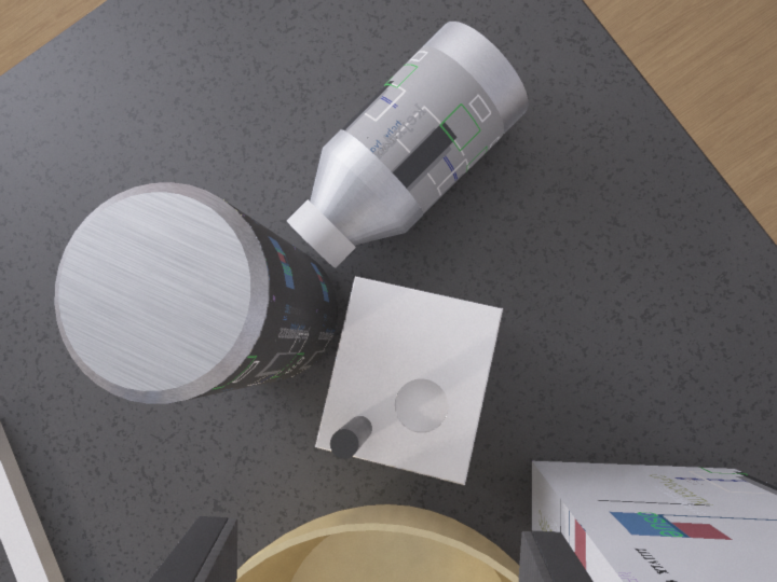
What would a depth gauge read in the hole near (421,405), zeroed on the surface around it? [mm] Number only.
4
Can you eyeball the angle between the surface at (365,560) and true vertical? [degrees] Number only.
90
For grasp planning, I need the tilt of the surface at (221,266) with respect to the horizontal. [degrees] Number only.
0
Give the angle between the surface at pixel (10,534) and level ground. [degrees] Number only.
0
